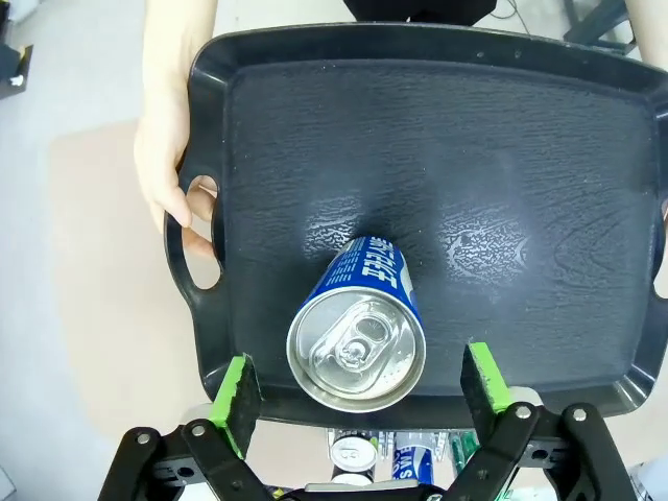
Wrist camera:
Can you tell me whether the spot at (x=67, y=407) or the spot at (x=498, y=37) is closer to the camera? spot at (x=498, y=37)
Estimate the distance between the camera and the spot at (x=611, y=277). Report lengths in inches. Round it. 10
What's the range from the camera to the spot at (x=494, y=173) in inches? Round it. 10
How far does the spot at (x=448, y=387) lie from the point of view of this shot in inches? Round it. 12
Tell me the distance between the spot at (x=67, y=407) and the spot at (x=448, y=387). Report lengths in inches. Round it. 93
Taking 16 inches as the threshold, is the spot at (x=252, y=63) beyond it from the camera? No.
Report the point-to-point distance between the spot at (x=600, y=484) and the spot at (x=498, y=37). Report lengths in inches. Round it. 10
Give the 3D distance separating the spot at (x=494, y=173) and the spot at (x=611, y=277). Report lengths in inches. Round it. 6
